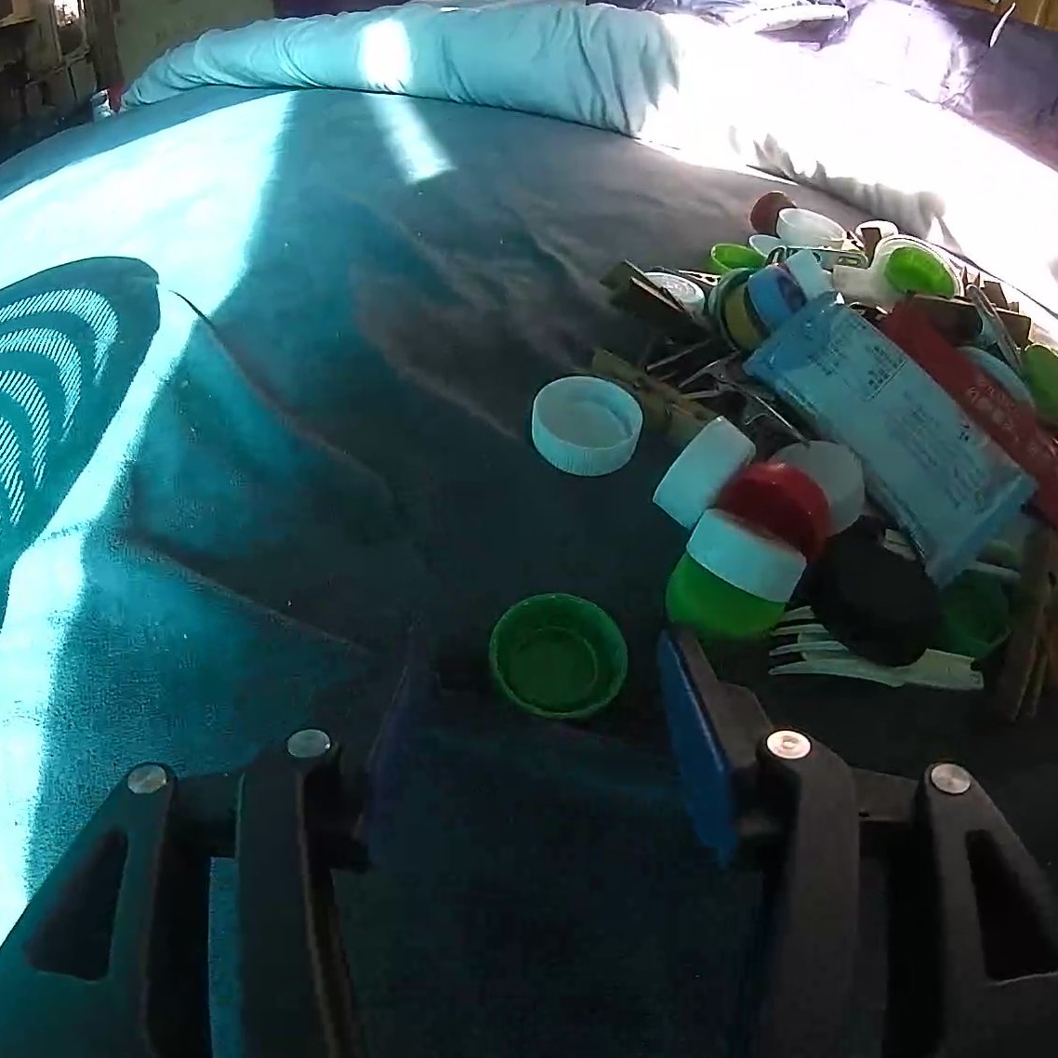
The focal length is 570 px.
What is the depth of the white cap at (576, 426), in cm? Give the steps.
Physical size ≈ 3.2 cm
Edges: (531, 426), (642, 426)
Size in pixels = 642 − 531 = 111 px
Distance = focal length × physical size ÷ size in pixels = 570 × 3.2 ÷ 111 = 16.4 cm
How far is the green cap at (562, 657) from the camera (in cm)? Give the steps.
Physical size ≈ 3.0 cm
Edges: (488, 657), (628, 657)
Size in pixels = 628 − 488 = 140 px
Distance = focal length × physical size ÷ size in pixels = 570 × 3.0 ÷ 140 = 12.2 cm
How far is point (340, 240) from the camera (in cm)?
25.1
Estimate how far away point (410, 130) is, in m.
0.39
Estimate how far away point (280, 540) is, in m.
0.13
